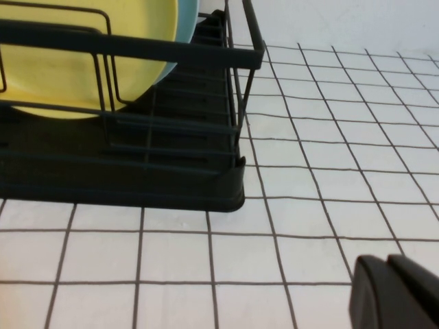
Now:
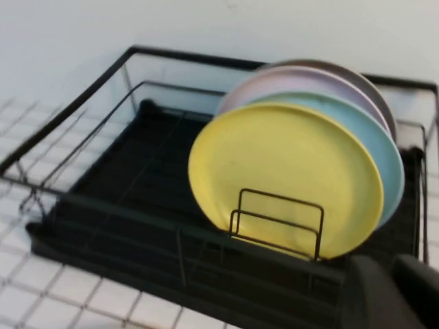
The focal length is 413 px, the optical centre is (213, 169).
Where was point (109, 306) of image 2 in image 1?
out of view
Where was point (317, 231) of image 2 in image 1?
[109, 65]
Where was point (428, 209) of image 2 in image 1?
hidden
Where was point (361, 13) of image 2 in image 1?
out of view
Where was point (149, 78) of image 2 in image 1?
out of view
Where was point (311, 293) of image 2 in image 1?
[111, 135]
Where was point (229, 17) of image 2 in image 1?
out of view
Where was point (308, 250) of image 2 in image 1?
[104, 96]
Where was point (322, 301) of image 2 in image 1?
[125, 141]
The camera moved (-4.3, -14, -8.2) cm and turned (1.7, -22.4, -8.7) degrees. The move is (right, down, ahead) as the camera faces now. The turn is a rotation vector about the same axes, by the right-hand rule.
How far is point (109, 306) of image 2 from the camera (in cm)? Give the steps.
Same point in image 1: out of view, so can't triangulate
Depth ≈ 40.3 cm
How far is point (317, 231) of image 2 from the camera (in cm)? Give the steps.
Same point in image 1: (109, 65)
Lens distortion: small
Without the rotation = (109, 65) rotated by (-1.7, 22.4, 8.7) degrees = (288, 77)
Parallax in y = 77 - 231 = -154 px
Pixels from centre = 77 - 169 = -92 px
Depth = (focal length × move down - pixels from centre × move ahead) / parallax = (413 × (-14) - (-92) × (-8.2)) / (-154) = (-5782 - 754.4) / (-154) = -6536.4 / (-154) = 42.4 cm
